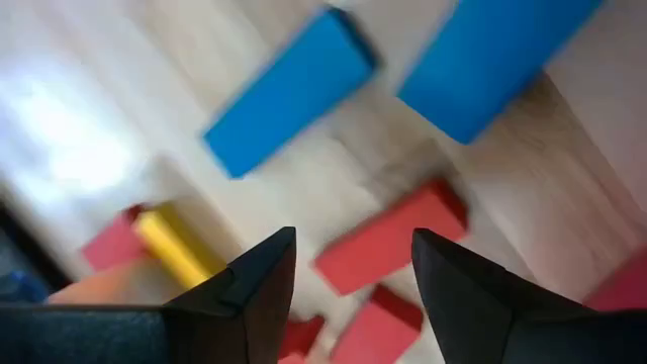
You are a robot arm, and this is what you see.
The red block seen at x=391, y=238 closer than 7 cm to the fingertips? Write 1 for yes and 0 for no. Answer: 1
